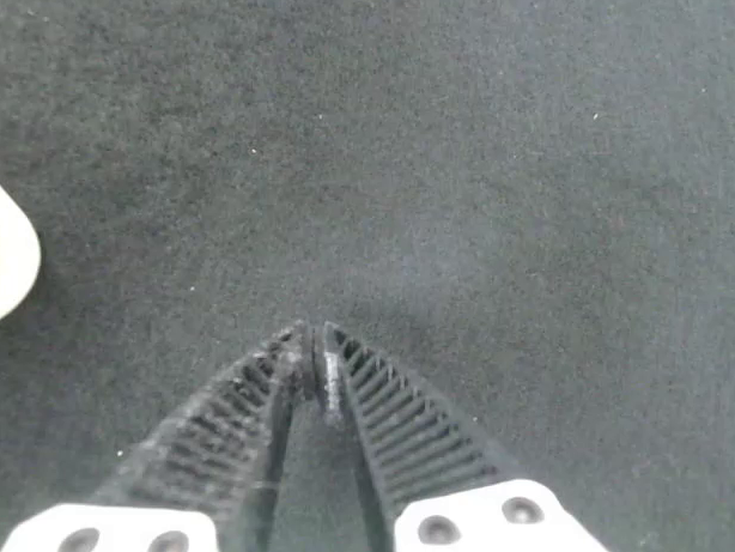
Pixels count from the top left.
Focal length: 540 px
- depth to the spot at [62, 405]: 13.7 cm
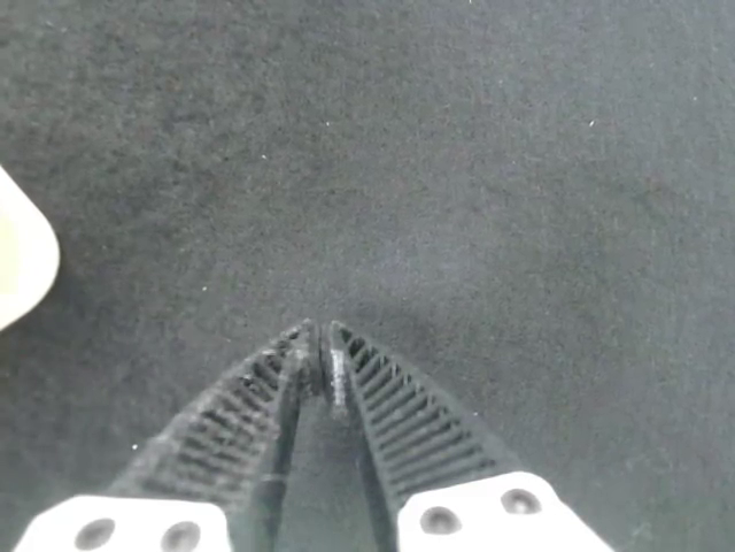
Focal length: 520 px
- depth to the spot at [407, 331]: 15.8 cm
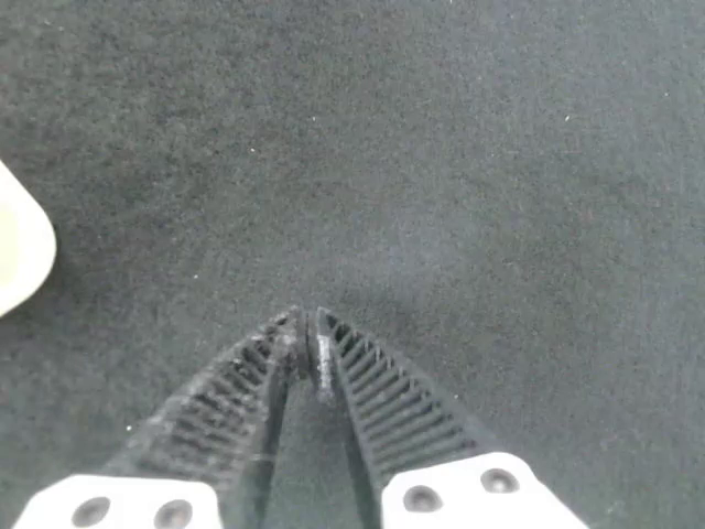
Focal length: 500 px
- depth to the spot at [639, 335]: 17.4 cm
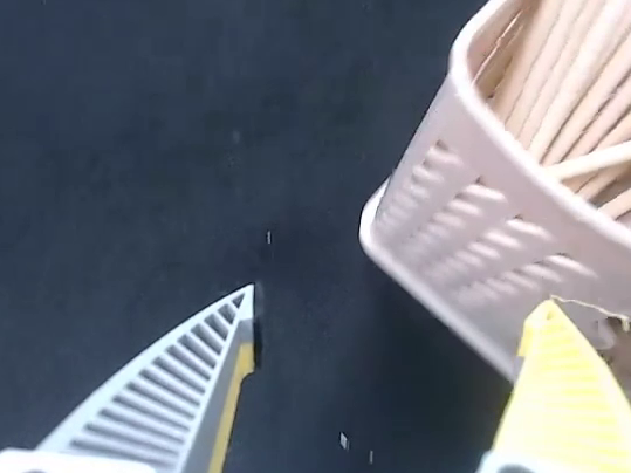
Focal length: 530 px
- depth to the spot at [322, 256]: 28.2 cm
